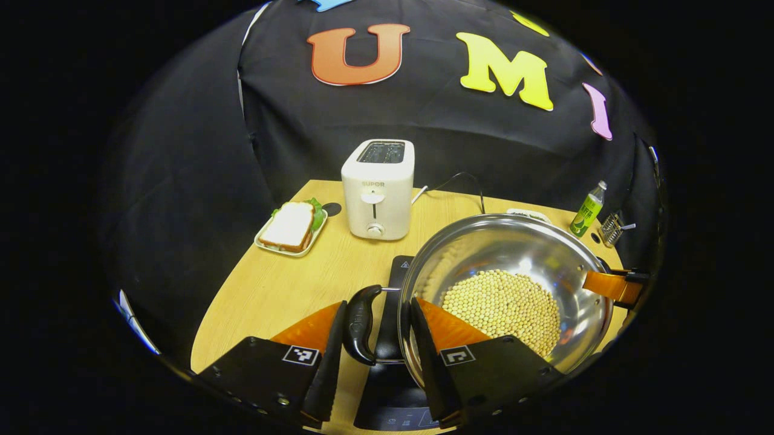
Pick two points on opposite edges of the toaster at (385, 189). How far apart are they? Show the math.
True span: about 10.8 cm
Endpoints: (343, 187), (412, 191)
Apparent span = sqrt((412 - 343)^2 + (191 - 187)^2) = 69 px
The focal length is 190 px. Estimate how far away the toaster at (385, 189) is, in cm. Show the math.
Depth = focal length * true span / apparent span = 190 * 10.8 / 69 = 29.7 cm
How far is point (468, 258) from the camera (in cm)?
21.0
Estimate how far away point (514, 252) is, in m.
0.208
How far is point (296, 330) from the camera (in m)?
0.086
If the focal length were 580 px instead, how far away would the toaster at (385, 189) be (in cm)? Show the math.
Depth = focal length * true span / apparent span = 580 * 10.8 / 69 = 90.8 cm
